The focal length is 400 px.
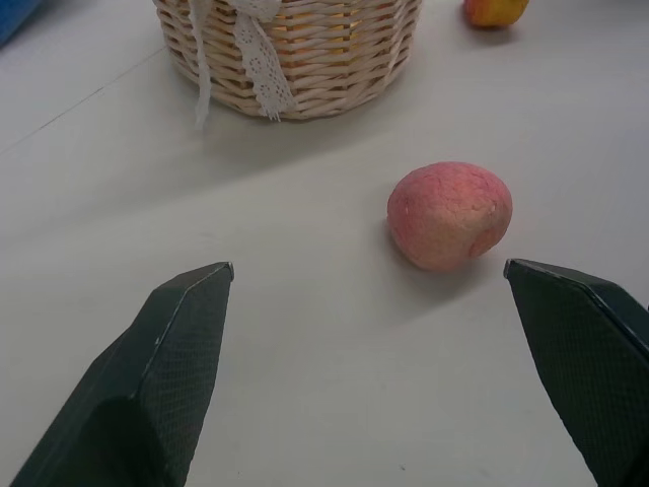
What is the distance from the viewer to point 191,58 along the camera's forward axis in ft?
0.958

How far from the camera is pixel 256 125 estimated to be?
31.4cm

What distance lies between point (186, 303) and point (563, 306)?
73mm

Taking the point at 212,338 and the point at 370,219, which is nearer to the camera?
the point at 212,338

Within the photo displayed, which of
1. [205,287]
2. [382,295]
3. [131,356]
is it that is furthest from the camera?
[382,295]

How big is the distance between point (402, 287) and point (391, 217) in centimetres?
4.1

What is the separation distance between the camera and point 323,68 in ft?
0.880

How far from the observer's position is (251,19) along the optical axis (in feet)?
0.787

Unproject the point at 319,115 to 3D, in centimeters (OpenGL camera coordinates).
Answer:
(-0.4, 9.8, -30.2)

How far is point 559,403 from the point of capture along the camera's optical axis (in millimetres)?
80

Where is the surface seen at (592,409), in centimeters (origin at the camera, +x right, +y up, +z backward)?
(4.7, -2.9, -6.9)

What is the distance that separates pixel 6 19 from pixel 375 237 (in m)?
0.397

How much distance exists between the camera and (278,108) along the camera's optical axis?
0.295 metres

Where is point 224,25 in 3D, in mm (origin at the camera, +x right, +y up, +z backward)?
(-65, 140, -254)

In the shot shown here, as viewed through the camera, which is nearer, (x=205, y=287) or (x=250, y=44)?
(x=205, y=287)

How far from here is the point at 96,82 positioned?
0.356 meters

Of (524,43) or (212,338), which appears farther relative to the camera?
(524,43)

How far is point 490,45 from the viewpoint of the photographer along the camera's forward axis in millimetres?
373

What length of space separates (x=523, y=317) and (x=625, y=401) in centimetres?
3.3

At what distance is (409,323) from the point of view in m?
0.218

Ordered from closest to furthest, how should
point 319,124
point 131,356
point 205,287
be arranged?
1. point 131,356
2. point 205,287
3. point 319,124

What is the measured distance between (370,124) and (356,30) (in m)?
0.079

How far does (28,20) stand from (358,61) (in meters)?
0.375
